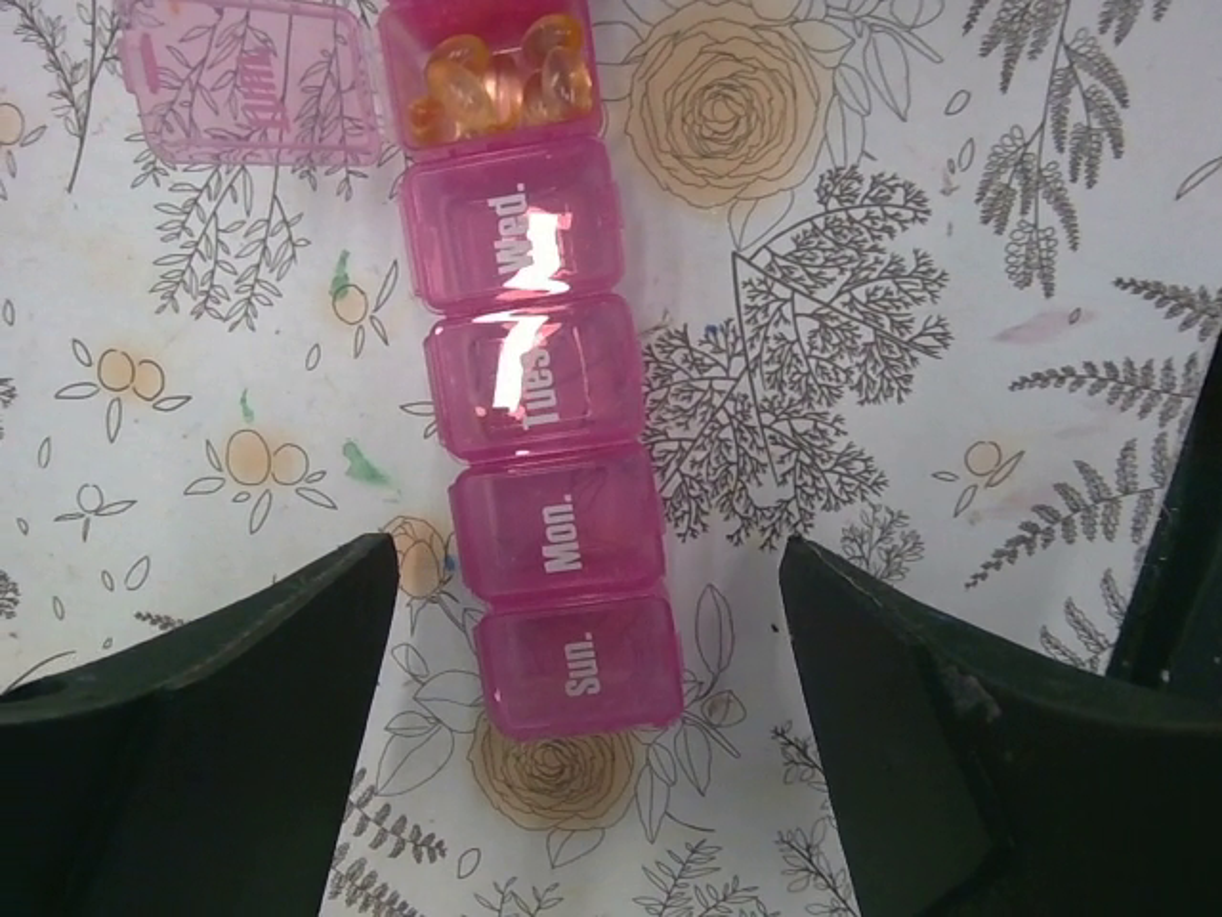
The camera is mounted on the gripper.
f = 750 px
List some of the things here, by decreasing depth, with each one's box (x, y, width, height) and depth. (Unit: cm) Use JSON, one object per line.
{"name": "orange softgel capsule", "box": [426, 34, 67, 41], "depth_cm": 14.1}
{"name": "orange softgel capsule", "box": [426, 59, 70, 75], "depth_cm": 14.0}
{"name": "orange softgel capsule", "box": [483, 53, 42, 77], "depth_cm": 14.0}
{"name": "orange softgel capsule", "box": [405, 97, 51, 48], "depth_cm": 13.9}
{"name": "orange softgel capsule", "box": [521, 13, 63, 54], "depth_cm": 13.7}
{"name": "orange softgel capsule", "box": [540, 48, 54, 70], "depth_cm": 13.6}
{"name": "pink plastic pill organizer", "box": [116, 0, 568, 739], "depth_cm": 13.6}

